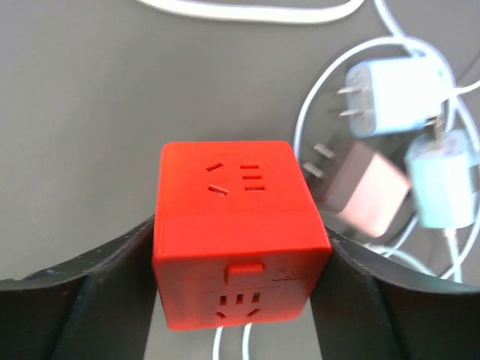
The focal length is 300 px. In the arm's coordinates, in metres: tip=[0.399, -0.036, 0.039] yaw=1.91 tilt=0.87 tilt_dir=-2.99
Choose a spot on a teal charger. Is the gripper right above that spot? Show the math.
Teal charger: at (439, 165)
Where the gripper would land: (232, 222)
Gap right in the image ≈ 0.106 m
Gap up in the image ≈ 0.029 m
Image right, in the arm's axes = (cos(yaw), sin(yaw)) = (cos(1.91), sin(1.91)) = (-0.333, 0.943)
Image up, in the arm's axes = (-sin(yaw), cos(yaw)) = (-0.943, -0.333)
Move = gap right · image right + gap up · image up = 0.106 · (-0.333, 0.943) + 0.029 · (-0.943, -0.333) = (-0.063, 0.090) m
New position = tip + move = (0.399, -0.036) + (-0.063, 0.090) = (0.336, 0.054) m
Length of the move = √((-0.063)² + 0.090²) = 0.110 m
Lined up (within 0.02 m)? 0.110 ≥ 0.02, so no
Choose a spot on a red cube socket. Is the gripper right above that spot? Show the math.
Red cube socket: at (242, 249)
Where the gripper would land: (232, 222)
Gap right in the image ≈ -0.008 m (measured parallel to the ground, though from here the point appears right of the landing spot)
Gap up in the image ≈ 0.001 m
Image right, in the arm's axes = (cos(yaw), sin(yaw)) = (cos(1.91), sin(1.91)) = (-0.333, 0.943)
Image up, in the arm's axes = (-sin(yaw), cos(yaw)) = (-0.943, -0.333)
Move = gap right · image right + gap up · image up = -0.008 · (-0.333, 0.943) + 0.001 · (-0.943, -0.333) = (0.002, -0.008) m
New position = tip + move = (0.399, -0.036) + (0.002, -0.008) = (0.401, -0.044) m
Length of the move = √(0.002² + (-0.008)²) = 0.008 m
Lined up (within 0.02 m)? 0.008 < 0.02, so yes
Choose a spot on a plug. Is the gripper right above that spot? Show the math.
Plug: at (358, 185)
Where the gripper would land: (232, 222)
Gap right in the image ≈ 0.069 m
Gap up in the image ≈ 0.019 m
Image right, in the arm's axes = (cos(yaw), sin(yaw)) = (cos(1.91), sin(1.91)) = (-0.333, 0.943)
Image up, in the arm's axes = (-sin(yaw), cos(yaw)) = (-0.943, -0.333)
Move = gap right · image right + gap up · image up = 0.069 · (-0.333, 0.943) + 0.019 · (-0.943, -0.333) = (-0.041, 0.059) m
New position = tip + move = (0.399, -0.036) + (-0.041, 0.059) = (0.358, 0.023) m
Length of the move = √((-0.041)² + 0.059²) = 0.072 m
Lined up (within 0.02 m)? 0.072 ≥ 0.02, so no
